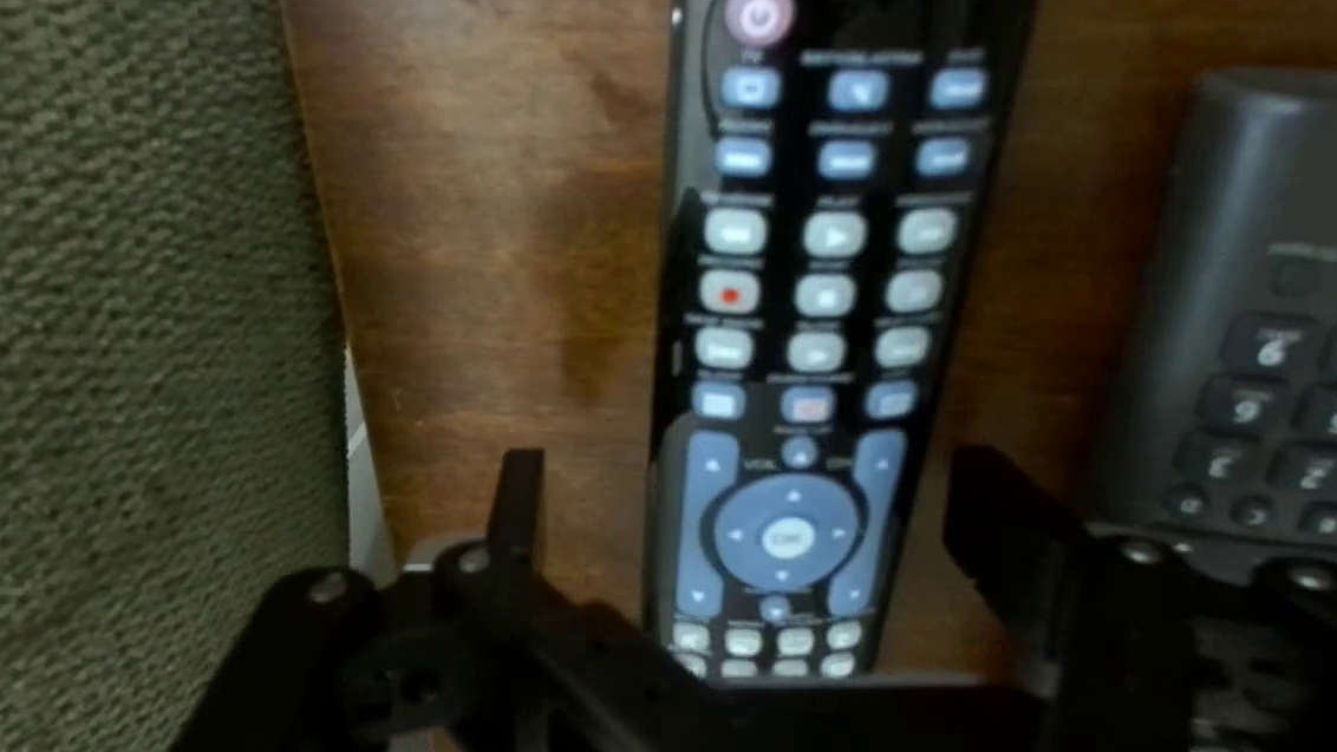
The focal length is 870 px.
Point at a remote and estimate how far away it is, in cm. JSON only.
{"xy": [850, 43], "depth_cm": 11.4}
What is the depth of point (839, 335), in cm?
13.3
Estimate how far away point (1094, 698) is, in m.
0.084
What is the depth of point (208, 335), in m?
0.151
